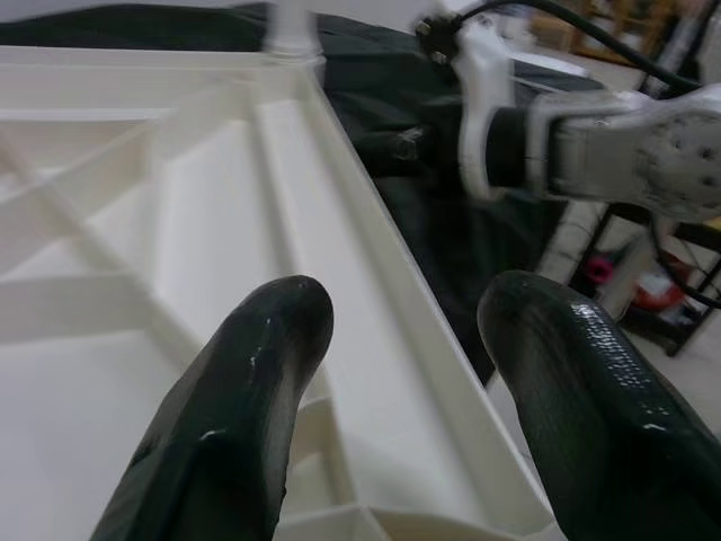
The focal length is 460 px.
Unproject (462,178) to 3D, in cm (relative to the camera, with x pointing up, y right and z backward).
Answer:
(5.3, 5.9, -27.4)

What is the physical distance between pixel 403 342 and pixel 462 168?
14.3cm

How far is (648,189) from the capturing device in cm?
23.3

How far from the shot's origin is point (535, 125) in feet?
0.82

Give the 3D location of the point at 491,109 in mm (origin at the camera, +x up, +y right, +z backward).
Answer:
(90, 73, -260)

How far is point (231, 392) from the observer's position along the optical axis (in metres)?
0.06

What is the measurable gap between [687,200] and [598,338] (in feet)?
0.67

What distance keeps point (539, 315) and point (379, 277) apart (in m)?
0.12

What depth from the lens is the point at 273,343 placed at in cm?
7.1

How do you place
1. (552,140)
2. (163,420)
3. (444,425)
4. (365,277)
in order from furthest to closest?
(552,140) > (365,277) > (444,425) > (163,420)

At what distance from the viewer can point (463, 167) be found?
266 mm

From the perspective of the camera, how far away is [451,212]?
294mm

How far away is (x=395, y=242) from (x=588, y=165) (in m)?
0.13

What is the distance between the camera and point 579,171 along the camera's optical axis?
249 mm

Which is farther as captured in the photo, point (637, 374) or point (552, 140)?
point (552, 140)

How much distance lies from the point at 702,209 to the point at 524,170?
0.287 feet

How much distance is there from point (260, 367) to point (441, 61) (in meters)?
0.25

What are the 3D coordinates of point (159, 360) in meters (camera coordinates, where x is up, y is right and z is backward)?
(-0.028, -0.062, -0.136)

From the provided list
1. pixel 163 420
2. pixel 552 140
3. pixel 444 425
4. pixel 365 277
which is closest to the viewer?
pixel 163 420

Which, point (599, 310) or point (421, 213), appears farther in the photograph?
point (421, 213)

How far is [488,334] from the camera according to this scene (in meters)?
0.10

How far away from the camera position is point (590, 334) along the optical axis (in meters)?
0.07

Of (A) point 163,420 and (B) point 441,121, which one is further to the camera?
(B) point 441,121
